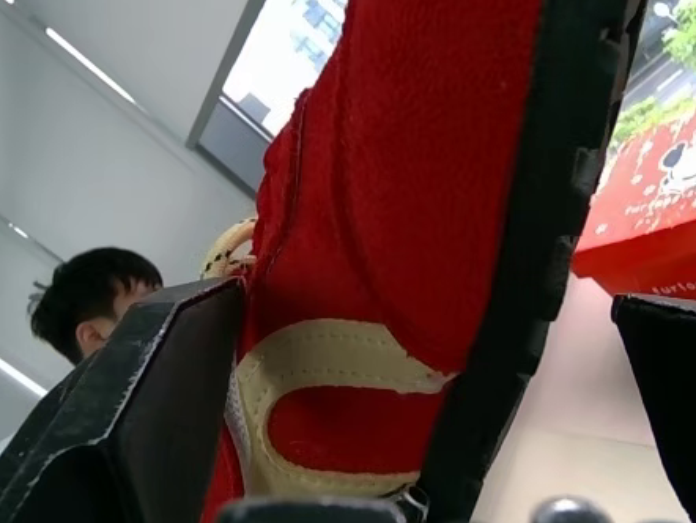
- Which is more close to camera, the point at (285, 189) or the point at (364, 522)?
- The point at (364, 522).
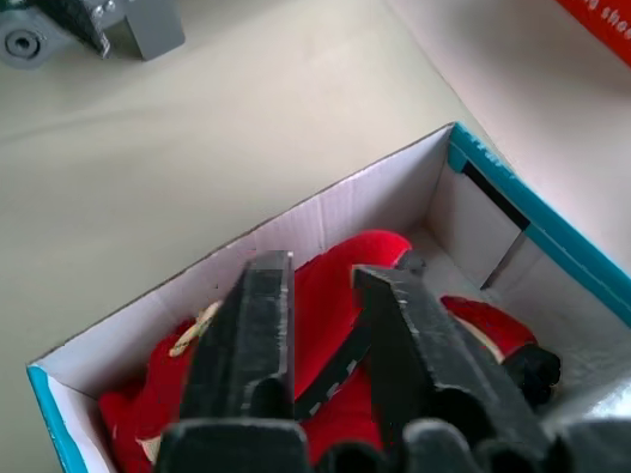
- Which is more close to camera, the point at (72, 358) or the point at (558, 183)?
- The point at (72, 358).
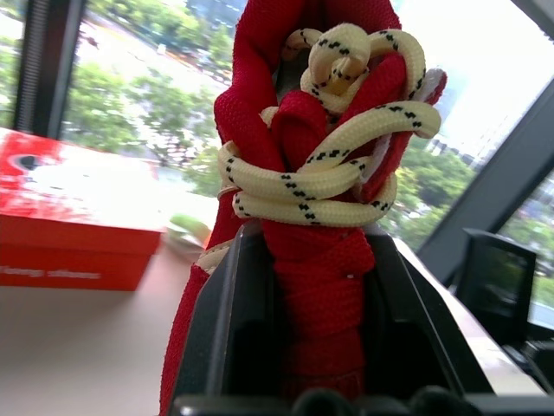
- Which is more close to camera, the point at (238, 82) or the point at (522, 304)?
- The point at (238, 82).
